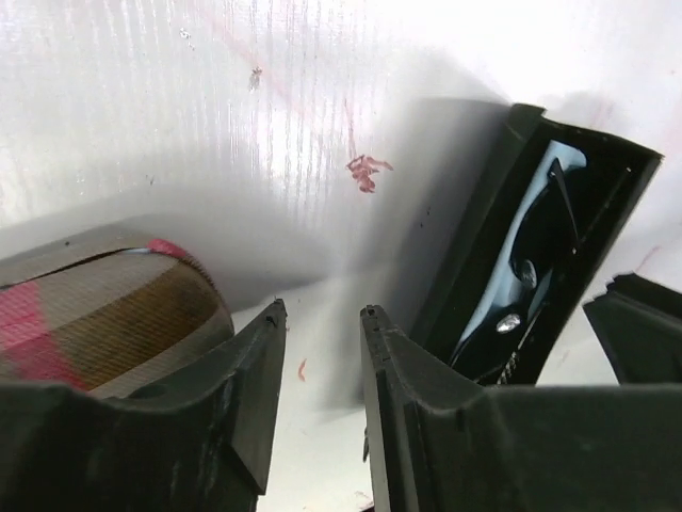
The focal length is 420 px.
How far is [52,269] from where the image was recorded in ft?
0.36

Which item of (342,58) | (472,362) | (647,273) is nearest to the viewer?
(342,58)

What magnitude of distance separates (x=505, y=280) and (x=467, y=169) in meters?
0.06

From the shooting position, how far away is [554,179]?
6.63 inches

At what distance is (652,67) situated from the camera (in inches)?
7.35

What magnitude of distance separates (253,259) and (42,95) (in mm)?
74

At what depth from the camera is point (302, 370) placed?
18.5 cm

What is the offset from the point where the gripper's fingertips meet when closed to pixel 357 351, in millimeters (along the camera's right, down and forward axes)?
(13, 23, 46)

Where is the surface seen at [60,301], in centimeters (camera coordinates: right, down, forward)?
(-7.2, 1.0, 10.5)

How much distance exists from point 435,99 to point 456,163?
0.095 ft

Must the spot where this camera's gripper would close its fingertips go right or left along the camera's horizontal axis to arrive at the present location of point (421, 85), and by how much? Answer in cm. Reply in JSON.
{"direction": "right", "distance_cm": 3.3}

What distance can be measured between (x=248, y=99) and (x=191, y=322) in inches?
2.61

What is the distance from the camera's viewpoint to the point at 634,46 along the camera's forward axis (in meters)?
0.17

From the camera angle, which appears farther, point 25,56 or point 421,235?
point 421,235

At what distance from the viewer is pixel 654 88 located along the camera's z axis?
0.638ft

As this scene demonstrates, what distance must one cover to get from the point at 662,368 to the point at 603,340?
23 millimetres

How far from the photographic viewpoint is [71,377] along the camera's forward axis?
102mm

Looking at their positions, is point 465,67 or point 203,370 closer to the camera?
point 203,370

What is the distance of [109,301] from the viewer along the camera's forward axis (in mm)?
108

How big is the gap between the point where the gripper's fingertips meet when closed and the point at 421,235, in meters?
0.06

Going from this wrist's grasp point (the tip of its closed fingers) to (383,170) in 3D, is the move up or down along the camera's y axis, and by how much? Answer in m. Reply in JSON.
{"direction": "up", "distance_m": 0.052}

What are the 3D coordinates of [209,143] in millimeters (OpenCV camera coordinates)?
(-39, -34, 121)

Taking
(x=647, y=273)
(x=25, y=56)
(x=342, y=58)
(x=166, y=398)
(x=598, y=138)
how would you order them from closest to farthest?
(x=166, y=398), (x=25, y=56), (x=342, y=58), (x=598, y=138), (x=647, y=273)

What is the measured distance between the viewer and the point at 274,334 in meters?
0.12

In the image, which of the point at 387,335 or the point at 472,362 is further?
the point at 472,362

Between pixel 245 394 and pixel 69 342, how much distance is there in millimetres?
51

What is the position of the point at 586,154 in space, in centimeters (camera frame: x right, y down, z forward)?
(9.8, -4.3, 16.7)
